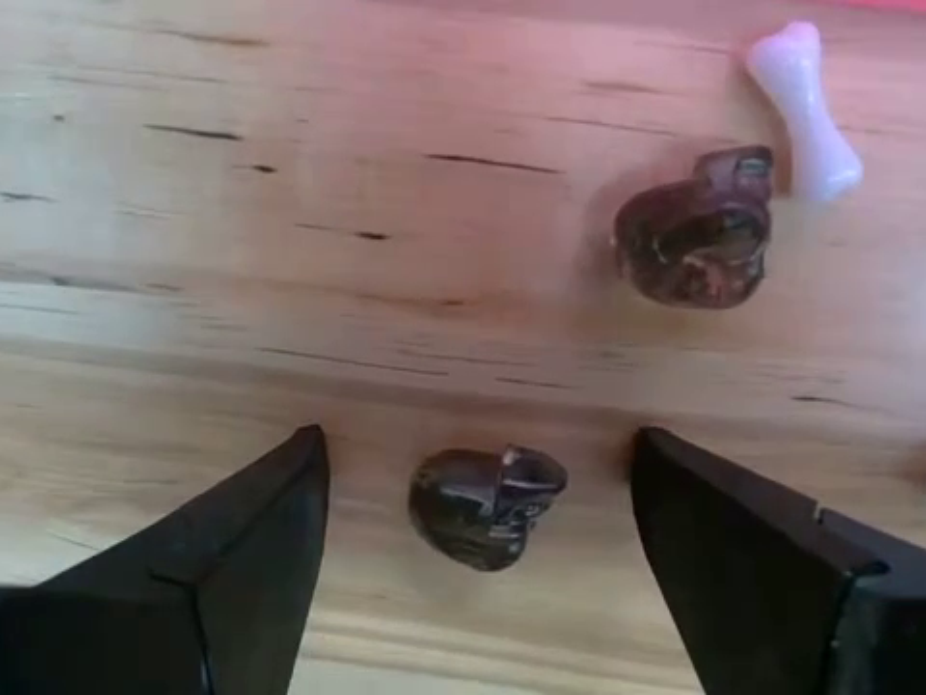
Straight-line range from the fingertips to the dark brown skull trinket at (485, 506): 1.1 centimetres.
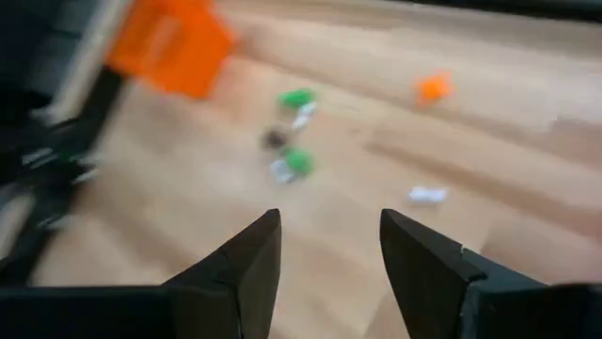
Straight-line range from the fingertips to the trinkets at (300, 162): 18.8 centimetres.
